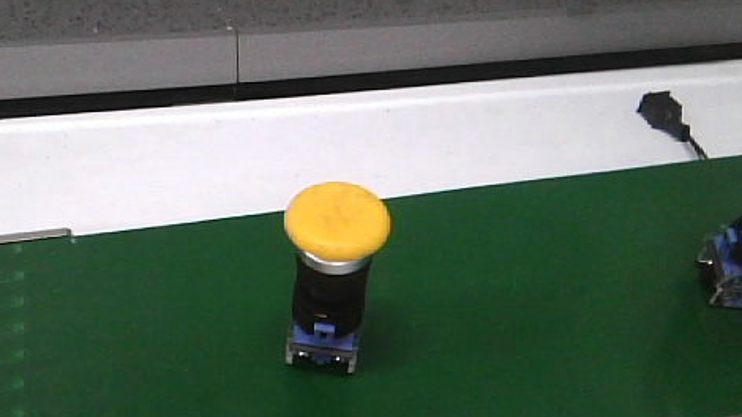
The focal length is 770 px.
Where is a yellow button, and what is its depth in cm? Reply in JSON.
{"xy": [337, 220], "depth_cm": 26.0}
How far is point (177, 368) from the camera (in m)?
0.322
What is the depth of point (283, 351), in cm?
32.9
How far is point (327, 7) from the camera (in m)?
0.496
